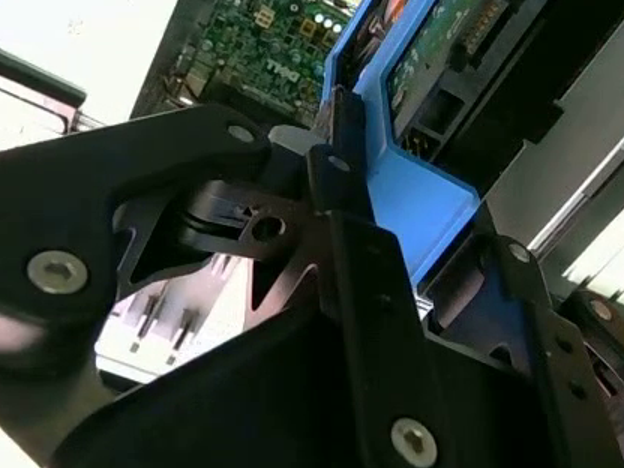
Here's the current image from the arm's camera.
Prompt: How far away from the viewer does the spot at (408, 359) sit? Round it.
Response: 3 in

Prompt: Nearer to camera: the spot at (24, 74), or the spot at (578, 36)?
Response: the spot at (578, 36)

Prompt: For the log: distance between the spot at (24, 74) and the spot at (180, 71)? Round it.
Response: 6 in

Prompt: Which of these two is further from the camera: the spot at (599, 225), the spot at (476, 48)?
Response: the spot at (599, 225)

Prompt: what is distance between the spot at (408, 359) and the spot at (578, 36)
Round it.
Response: 3 in

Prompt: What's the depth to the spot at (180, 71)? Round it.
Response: 17 in

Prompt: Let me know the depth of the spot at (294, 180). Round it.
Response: 4 in

